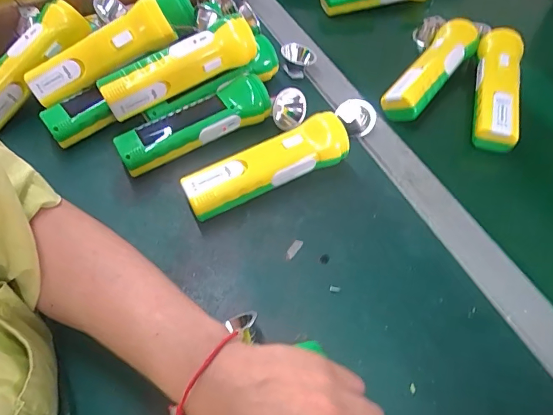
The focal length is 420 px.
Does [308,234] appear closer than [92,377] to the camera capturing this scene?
No

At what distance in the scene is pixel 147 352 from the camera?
247mm

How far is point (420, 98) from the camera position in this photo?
0.452 meters

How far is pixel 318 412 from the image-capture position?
8.72 inches

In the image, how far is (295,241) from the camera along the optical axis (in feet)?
1.266

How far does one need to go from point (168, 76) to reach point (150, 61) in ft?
0.072

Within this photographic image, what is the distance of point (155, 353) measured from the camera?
24.2 centimetres

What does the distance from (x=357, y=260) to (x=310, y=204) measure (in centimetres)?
7.2

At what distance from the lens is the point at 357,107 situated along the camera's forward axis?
17.75 inches

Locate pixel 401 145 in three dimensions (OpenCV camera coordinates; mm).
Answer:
(137, -68, 462)

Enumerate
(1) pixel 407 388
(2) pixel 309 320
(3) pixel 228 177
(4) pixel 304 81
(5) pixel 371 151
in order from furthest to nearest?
(4) pixel 304 81 > (5) pixel 371 151 > (3) pixel 228 177 > (2) pixel 309 320 > (1) pixel 407 388

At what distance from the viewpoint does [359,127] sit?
45.3 cm

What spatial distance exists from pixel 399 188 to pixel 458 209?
0.190ft

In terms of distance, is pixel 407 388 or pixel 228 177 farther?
pixel 228 177

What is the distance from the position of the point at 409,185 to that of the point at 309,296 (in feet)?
0.529

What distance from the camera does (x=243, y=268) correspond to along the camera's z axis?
0.377 metres

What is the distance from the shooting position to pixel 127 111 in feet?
1.387

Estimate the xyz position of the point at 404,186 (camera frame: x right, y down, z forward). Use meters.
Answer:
(0.130, -0.022, 0.427)

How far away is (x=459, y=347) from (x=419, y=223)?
0.385 feet

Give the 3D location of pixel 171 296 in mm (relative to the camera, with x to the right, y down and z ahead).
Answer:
(-68, 58, 273)

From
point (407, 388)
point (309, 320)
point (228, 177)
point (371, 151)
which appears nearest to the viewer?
point (407, 388)

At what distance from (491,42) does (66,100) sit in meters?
0.487
